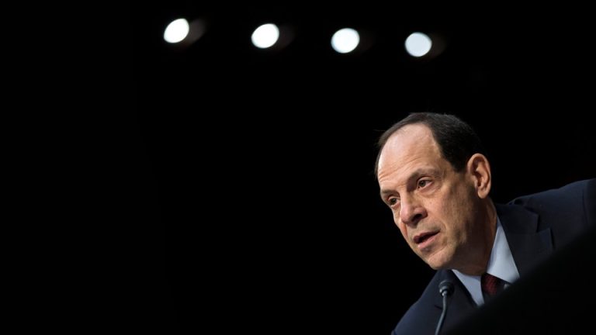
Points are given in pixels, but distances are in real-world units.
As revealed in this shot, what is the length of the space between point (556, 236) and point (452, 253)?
0.30 meters

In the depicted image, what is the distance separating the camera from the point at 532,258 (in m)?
4.41

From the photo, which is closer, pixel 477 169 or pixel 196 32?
pixel 477 169

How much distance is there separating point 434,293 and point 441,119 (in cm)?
58

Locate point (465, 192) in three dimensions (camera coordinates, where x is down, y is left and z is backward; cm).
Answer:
(7, -49, -477)

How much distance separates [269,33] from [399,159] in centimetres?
287

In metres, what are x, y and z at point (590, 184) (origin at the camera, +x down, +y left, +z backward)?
(0.05, -0.83, -4.58)

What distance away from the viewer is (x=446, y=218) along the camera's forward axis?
4.65 metres

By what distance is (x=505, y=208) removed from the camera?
15.9 ft

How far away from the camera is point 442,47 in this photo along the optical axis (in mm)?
8344

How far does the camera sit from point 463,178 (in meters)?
4.84

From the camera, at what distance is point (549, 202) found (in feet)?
15.4

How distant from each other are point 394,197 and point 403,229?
0.16 m

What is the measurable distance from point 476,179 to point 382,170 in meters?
0.29

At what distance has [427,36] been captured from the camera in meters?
8.23

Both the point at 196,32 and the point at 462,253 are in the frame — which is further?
the point at 196,32

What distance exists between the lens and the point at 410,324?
15.5ft

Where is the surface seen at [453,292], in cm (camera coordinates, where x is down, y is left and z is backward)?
(35, -43, -449)

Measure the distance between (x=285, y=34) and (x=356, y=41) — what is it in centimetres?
49

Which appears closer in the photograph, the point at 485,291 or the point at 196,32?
the point at 485,291

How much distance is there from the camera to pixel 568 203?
14.9 ft
